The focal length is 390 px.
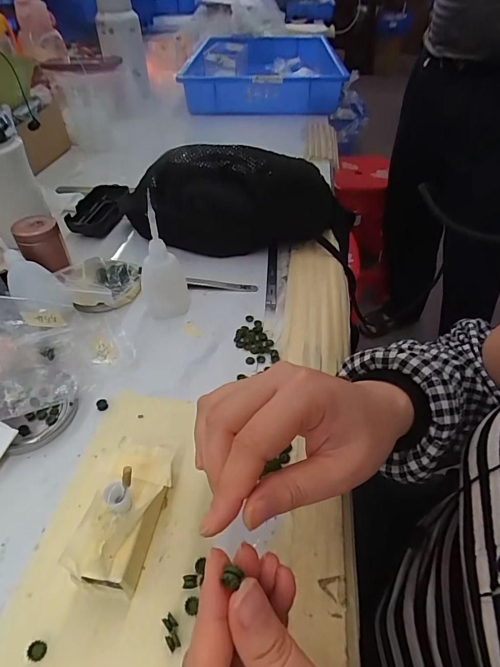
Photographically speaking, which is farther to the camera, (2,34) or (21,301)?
(2,34)

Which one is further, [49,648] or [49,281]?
[49,281]

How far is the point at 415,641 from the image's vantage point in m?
0.288

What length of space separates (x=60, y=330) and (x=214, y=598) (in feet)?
0.903

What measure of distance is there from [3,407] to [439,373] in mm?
318

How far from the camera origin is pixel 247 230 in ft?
1.509

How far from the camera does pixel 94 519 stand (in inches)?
9.07

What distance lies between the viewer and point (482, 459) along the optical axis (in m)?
0.249

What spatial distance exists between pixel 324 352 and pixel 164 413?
0.510 feet

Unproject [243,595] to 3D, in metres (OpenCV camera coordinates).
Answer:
(-0.003, 0.098, 0.147)

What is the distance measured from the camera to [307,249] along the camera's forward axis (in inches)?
19.05

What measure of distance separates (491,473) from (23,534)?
0.297 meters

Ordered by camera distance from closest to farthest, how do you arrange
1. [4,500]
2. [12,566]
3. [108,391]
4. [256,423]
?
1. [256,423]
2. [12,566]
3. [4,500]
4. [108,391]

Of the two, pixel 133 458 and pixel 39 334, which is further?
pixel 39 334

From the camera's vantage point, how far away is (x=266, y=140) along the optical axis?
939mm

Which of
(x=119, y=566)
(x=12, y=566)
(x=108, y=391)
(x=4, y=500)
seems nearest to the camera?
(x=119, y=566)

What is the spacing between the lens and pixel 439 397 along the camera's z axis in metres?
0.259

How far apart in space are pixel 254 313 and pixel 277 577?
0.871 feet

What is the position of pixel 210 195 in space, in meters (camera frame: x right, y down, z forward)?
(-0.047, -0.164, 0.466)

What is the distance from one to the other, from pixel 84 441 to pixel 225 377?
0.410ft

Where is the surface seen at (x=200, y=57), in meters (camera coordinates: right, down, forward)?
(-0.124, -0.688, 0.975)

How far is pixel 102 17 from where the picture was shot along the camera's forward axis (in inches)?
34.06

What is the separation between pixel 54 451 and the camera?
0.973 feet
